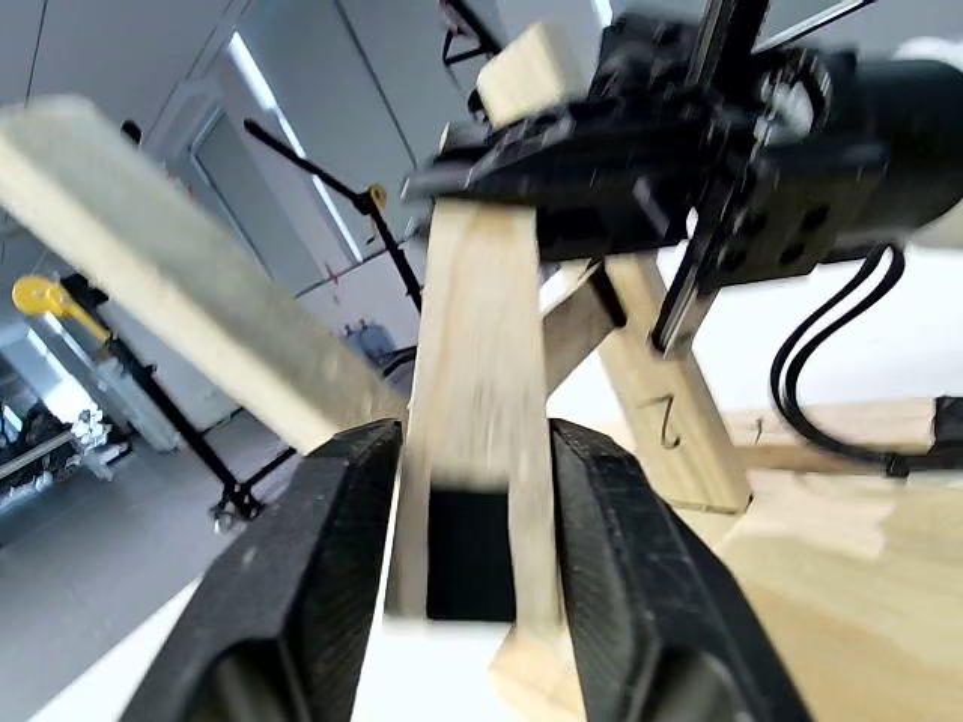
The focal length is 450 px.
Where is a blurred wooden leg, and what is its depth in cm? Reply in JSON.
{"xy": [179, 277], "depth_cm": 9.2}
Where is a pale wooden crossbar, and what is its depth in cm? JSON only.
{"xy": [477, 330], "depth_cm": 10.6}
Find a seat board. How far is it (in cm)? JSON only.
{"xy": [859, 603], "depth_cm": 17.2}
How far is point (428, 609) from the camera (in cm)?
8.1
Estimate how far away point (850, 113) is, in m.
0.110
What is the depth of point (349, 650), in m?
0.072
